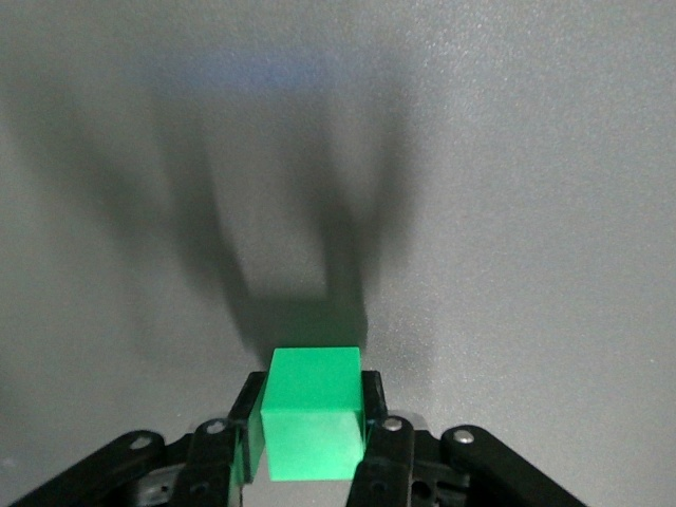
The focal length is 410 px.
**Question:** For my lab report, what is the width of the green cube @ 313,404?
(a) 33 mm (b) 69 mm (c) 48 mm
**Answer:** a

**Question:** Estimate the camera's range to the green cube @ 313,404.
(a) 496 mm (b) 136 mm (c) 947 mm (d) 260 mm
**Answer:** b

